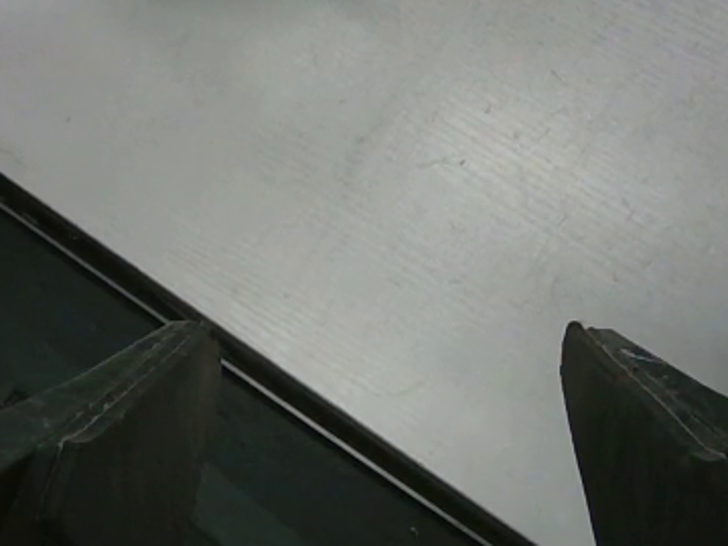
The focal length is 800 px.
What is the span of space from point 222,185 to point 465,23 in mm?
137

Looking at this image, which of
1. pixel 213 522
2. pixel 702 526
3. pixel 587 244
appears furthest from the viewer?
pixel 213 522

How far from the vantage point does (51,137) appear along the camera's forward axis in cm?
40.6

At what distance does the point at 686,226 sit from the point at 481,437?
124 millimetres

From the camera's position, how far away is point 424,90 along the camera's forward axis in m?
0.361

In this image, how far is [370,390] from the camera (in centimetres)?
35.8

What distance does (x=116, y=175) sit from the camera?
395 mm

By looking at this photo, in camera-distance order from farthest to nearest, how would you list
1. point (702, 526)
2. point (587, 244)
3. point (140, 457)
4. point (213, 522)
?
1. point (213, 522)
2. point (587, 244)
3. point (140, 457)
4. point (702, 526)

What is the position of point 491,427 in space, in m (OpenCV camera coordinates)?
(0.054, 0.065, 0.344)

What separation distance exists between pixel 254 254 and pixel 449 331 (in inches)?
3.83

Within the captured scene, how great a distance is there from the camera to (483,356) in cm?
34.7

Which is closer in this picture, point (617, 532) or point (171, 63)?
point (617, 532)

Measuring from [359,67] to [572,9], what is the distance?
101mm

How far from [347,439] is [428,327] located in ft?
0.200

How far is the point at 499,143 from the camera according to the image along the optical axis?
35.1cm

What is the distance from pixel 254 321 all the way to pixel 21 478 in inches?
11.48

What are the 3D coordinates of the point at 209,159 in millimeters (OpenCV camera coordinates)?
(-74, -55, 384)

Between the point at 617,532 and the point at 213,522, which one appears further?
the point at 213,522

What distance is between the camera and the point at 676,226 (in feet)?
1.086

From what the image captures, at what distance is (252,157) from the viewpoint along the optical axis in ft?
1.242

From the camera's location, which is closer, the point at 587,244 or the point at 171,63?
the point at 587,244

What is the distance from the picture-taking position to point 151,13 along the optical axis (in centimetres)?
39.8

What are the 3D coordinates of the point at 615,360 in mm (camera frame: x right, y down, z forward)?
(39, 13, 123)
